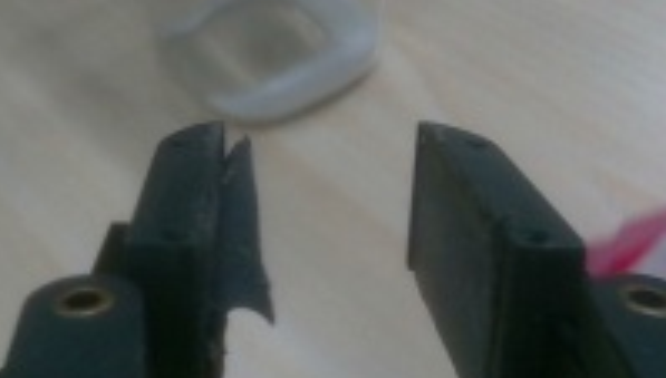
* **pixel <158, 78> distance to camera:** 0.26 m
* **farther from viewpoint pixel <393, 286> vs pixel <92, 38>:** Pixel <92, 38>
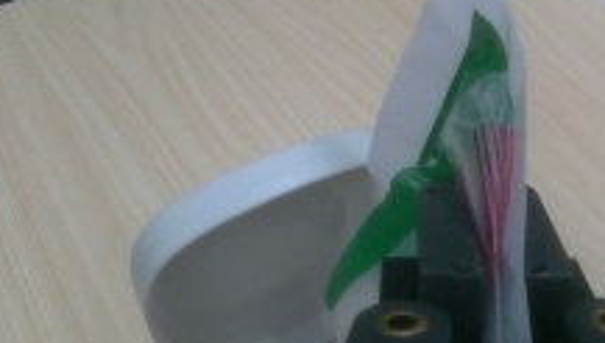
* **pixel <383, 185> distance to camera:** 0.12 m
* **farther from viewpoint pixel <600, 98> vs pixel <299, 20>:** Pixel <299, 20>
